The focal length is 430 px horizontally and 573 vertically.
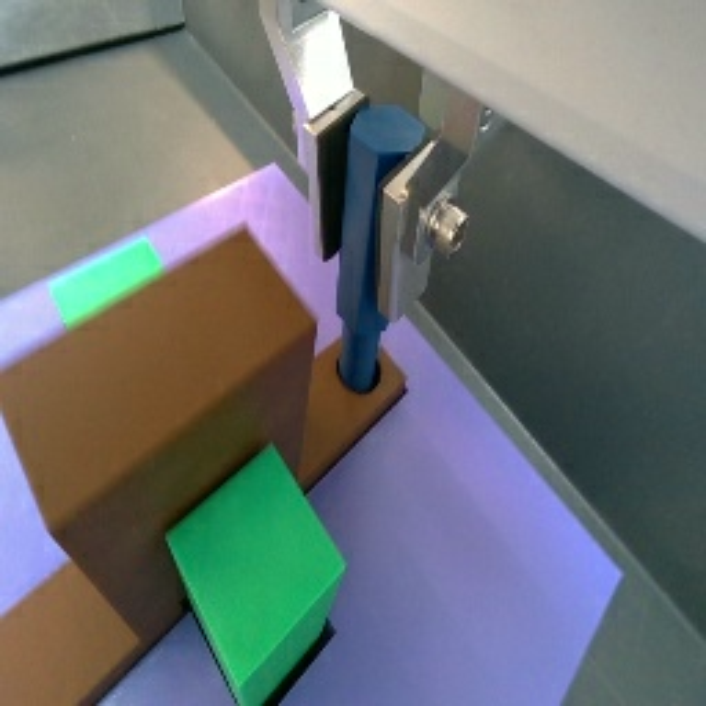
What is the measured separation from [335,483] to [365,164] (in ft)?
0.298

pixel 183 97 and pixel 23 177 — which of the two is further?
pixel 183 97

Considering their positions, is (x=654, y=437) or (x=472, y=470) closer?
(x=472, y=470)

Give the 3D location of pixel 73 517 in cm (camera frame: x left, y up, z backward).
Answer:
(4.7, -2.1, -7.4)

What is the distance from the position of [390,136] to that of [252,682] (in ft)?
0.366

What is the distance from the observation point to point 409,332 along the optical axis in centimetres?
20.9

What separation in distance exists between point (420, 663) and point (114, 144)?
1.078 ft

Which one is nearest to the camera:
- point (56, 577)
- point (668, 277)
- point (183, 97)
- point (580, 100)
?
point (580, 100)

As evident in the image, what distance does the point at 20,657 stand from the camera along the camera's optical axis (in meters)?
0.119

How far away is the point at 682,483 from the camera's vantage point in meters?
0.210

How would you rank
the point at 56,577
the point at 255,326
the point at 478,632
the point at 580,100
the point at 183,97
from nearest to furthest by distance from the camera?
the point at 580,100 → the point at 255,326 → the point at 56,577 → the point at 478,632 → the point at 183,97

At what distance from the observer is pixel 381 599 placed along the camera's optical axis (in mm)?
151

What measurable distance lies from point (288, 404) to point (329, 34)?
0.080 metres

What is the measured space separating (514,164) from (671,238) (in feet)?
0.260

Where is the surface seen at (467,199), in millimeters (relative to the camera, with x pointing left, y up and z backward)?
(-73, 69, -257)

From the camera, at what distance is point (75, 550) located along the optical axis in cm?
7.9

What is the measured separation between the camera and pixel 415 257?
0.119m

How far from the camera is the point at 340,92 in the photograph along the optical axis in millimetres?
131

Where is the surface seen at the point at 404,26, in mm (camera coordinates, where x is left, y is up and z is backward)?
(-11, 46, -80)

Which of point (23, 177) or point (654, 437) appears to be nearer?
point (654, 437)

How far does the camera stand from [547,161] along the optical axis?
0.731 ft

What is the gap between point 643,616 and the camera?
219mm
